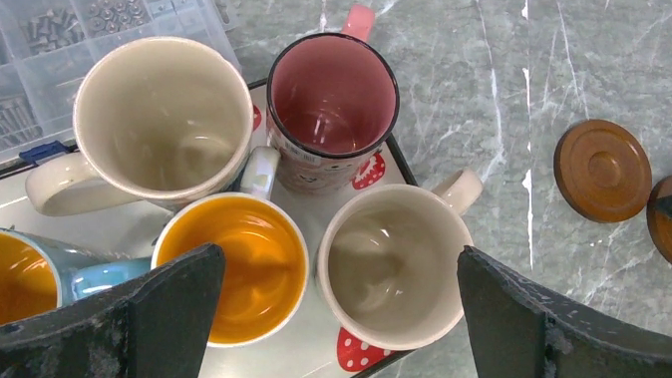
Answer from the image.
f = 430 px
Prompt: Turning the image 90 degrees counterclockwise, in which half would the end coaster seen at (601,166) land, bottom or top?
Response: Top.

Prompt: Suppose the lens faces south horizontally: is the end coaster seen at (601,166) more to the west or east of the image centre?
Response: West.

